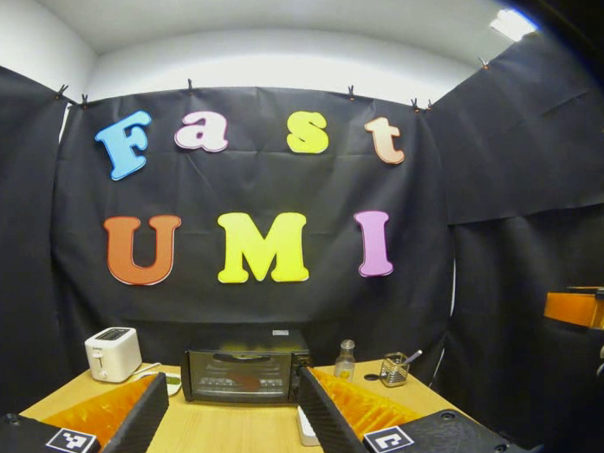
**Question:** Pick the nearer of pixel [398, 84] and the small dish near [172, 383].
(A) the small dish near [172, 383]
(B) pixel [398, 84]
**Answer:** A

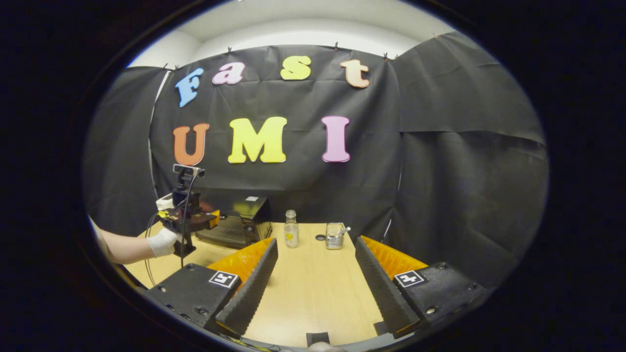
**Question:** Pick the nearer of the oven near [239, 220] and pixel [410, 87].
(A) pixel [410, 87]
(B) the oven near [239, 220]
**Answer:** B

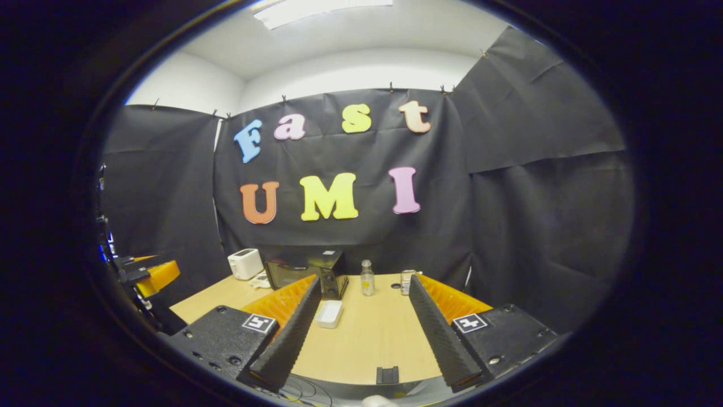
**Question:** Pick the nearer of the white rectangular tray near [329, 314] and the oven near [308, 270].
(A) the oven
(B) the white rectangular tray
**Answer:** B

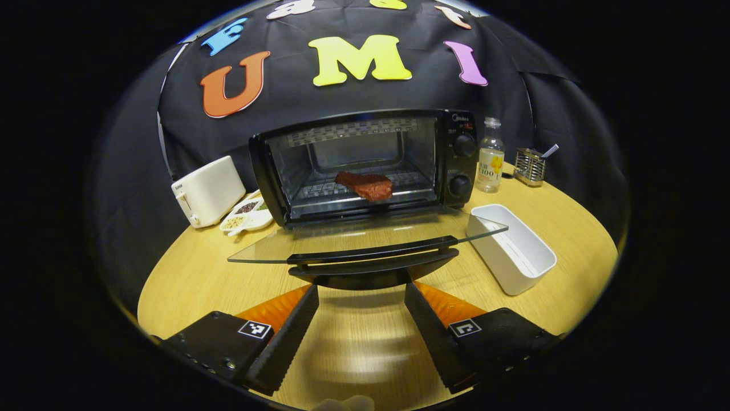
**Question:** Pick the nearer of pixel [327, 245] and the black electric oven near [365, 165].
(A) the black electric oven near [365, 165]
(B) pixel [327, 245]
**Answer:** B

